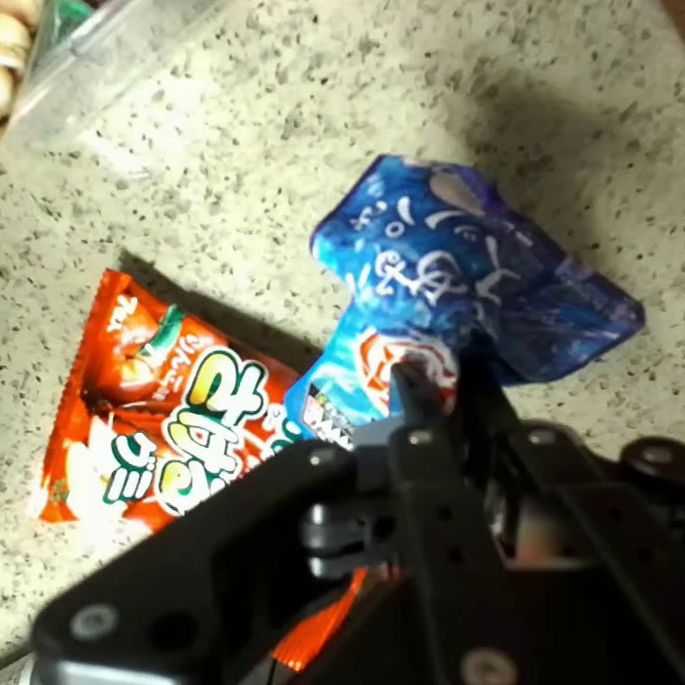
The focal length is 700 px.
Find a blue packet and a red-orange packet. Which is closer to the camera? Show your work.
Blue packet: pixel (418, 257), depth: about 16.3 cm
Red-orange packet: pixel (149, 381), depth: about 26.3 cm
Comparison: 16.3 < 26.3
Answer: blue packet
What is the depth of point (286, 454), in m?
0.122
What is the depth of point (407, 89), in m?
0.252
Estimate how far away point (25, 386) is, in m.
0.291
